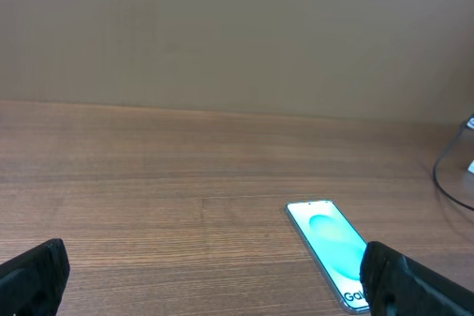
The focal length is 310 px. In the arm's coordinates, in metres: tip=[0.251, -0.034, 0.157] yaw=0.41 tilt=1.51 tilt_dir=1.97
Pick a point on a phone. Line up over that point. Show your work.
Phone: at (336, 245)
Spot straight below the gripper: below the picture
Gap right in the picture ≈ 0.154 m
Gap up in the picture ≈ 0.174 m
Picture right, in the arm's axes = (cos(yaw), sin(yaw)) = (cos(0.41), sin(0.41)) = (0.917, 0.399)
Picture up, in the arm's axes = (-sin(yaw), cos(yaw)) = (-0.399, 0.917)
Move = gap right * picture right + gap up * picture up = 0.154 * (0.917, 0.399) + 0.174 * (-0.399, 0.917) = (0.072, 0.221) m
New position = tip + move = (0.251, -0.034) + (0.072, 0.221) = (0.323, 0.187) m
Length of the move = sqrt(0.072^2 + 0.221^2) = 0.232 m
Lined up before the move (within 0.02 m)? 0.232 >= 0.02, so no
